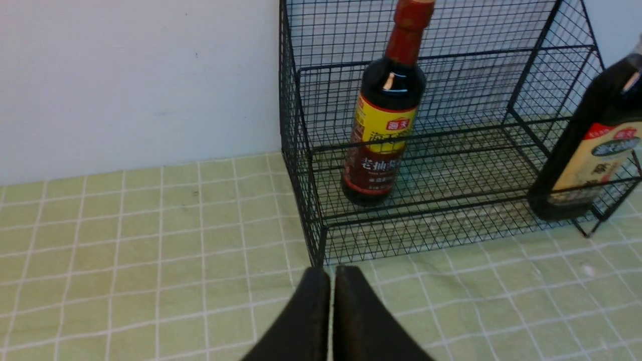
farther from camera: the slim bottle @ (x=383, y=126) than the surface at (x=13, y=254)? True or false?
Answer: False.
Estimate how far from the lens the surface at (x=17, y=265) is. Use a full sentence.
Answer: In camera coordinates, the surface at (x=17, y=265) has a depth of 48.6 cm.
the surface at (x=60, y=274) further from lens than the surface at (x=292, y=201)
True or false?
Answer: False.
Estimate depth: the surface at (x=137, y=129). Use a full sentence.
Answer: From the viewpoint of this photo, the surface at (x=137, y=129) is 54.9 cm away.
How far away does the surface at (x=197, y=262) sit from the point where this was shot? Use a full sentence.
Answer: In camera coordinates, the surface at (x=197, y=262) has a depth of 50.7 cm.
